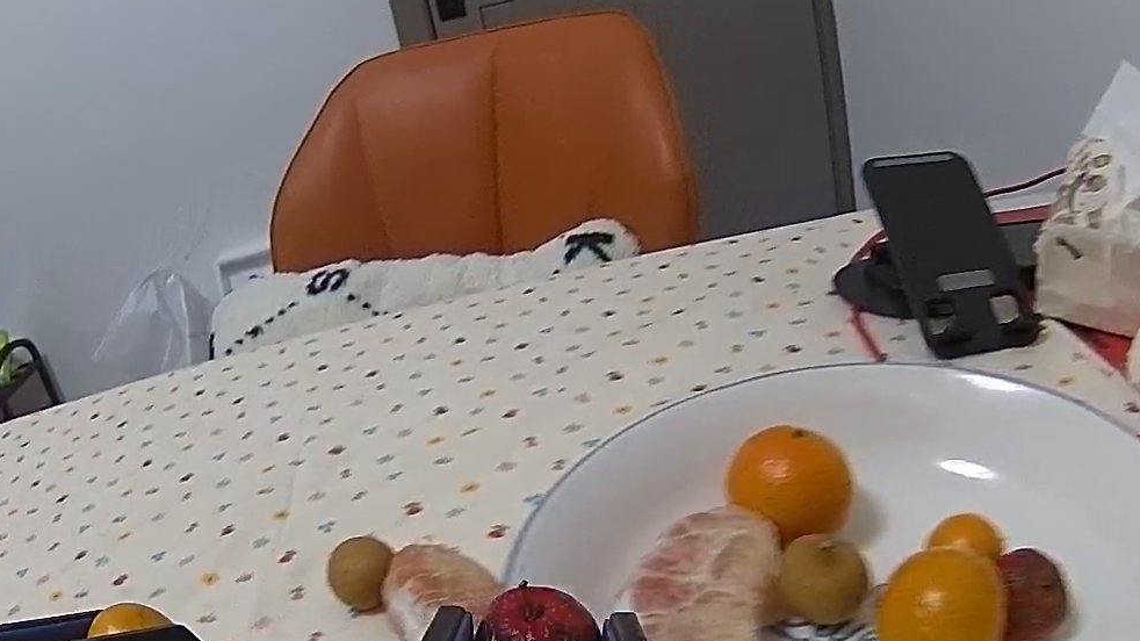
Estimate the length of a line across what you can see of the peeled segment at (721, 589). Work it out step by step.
Real size ≈ 4.3 cm
Edges: (625, 588), (775, 590)
Apparent size = √((775 - 625)² + (590 - 588)²) = 150 px
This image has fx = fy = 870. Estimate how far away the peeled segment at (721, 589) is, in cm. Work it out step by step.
Distance from the camera = focal length × real size / apparent size = 870 × 4.3 / 150 = 24.9 cm
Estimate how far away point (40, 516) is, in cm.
42.8
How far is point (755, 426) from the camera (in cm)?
30.4
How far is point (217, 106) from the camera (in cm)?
160.8
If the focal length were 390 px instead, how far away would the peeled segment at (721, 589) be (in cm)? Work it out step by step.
Distance from the camera = focal length × real size / apparent size = 390 × 4.3 / 150 = 11.2 cm
